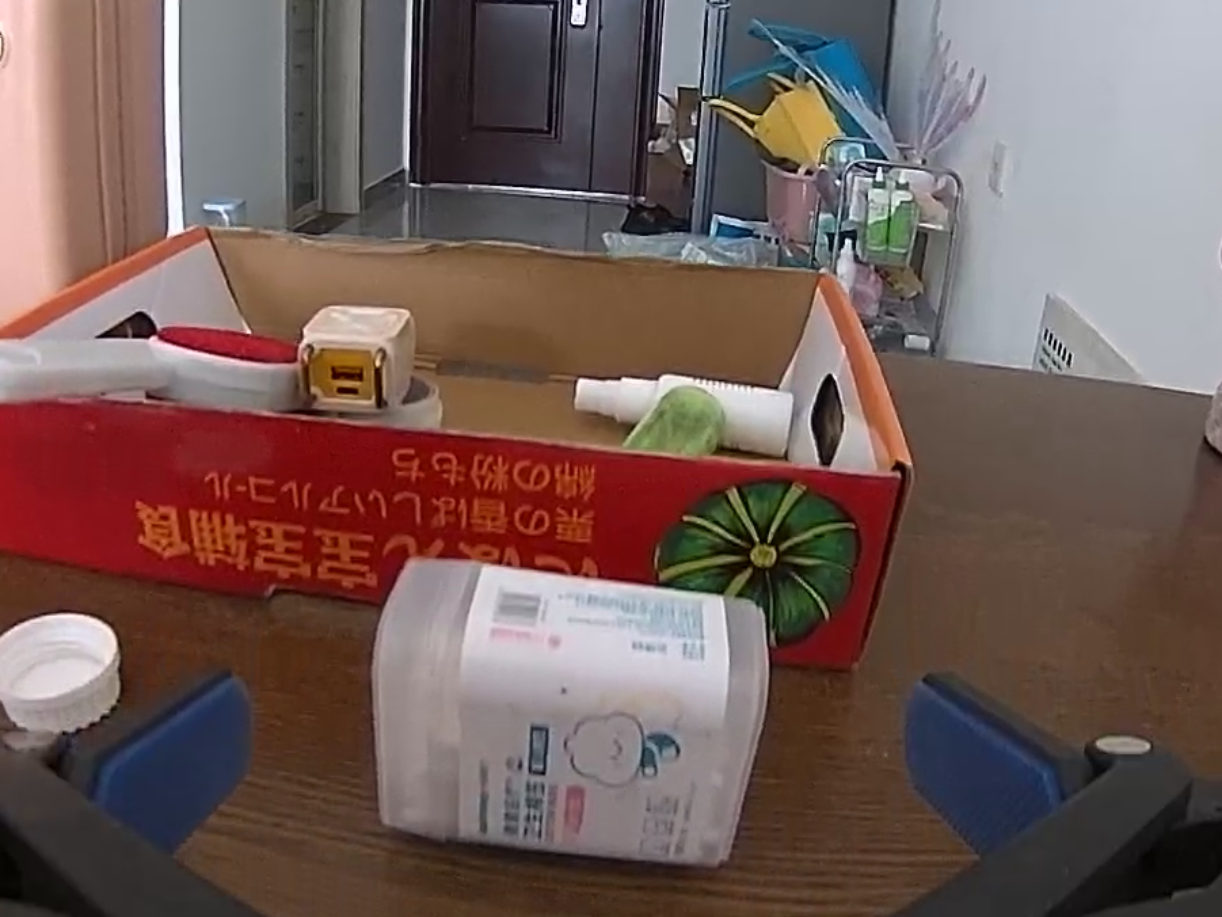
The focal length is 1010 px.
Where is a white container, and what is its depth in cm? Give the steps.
Pixel: (544, 715)
Edge pixels: (373, 690), (757, 740)
Size in pixels = √((757 − 373)² + (740 − 690)²) = 387 px
True size ≈ 8.1 cm
Distance = focal length × true size / size in pixels = 1010 × 8.1 / 387 = 21.1 cm
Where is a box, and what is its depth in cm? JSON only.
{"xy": [144, 489], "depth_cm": 30.4}
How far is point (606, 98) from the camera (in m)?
4.499
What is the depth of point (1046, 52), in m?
1.439
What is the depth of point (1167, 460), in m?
0.471
